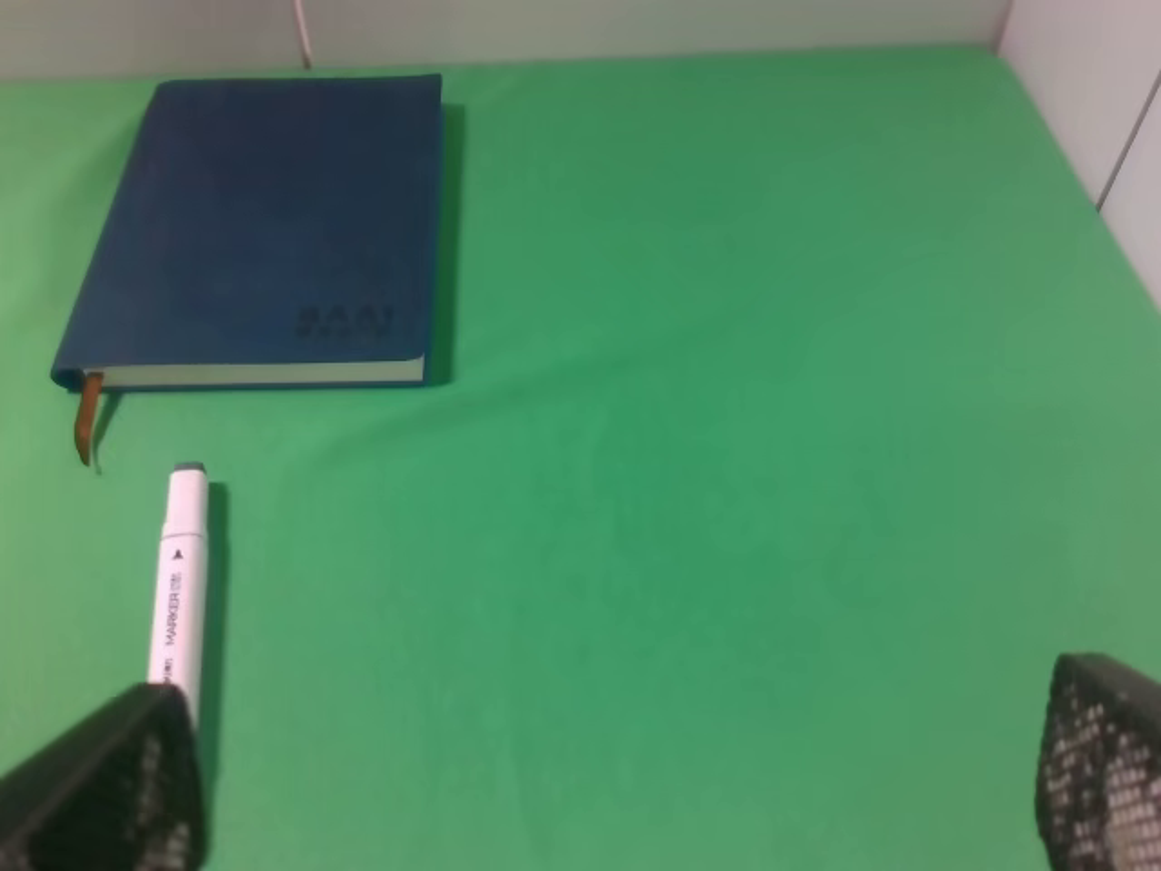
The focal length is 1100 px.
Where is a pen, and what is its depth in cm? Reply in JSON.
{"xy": [178, 606], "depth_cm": 39.4}
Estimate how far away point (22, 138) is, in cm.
59.7
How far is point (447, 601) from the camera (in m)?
0.42
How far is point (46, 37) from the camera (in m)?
0.62
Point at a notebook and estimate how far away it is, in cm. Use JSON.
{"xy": [263, 258], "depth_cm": 51.3}
